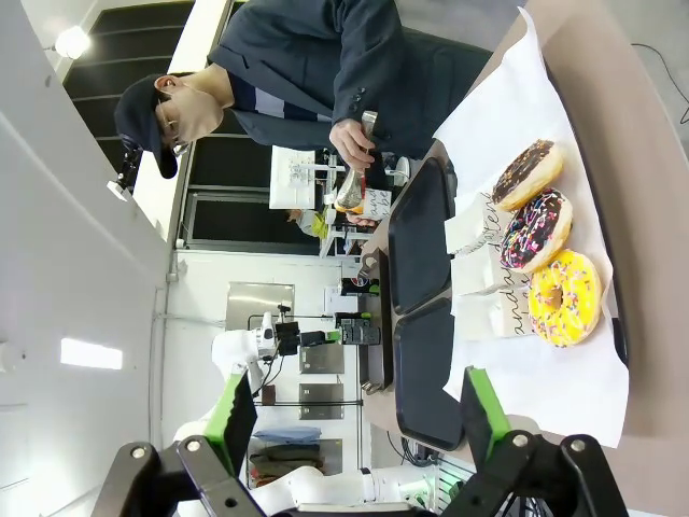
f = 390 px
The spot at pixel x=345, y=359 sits 3.84 m from the camera.
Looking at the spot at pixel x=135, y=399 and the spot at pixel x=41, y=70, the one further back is the spot at pixel x=135, y=399.
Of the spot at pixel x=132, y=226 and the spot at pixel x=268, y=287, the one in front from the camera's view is the spot at pixel x=132, y=226.
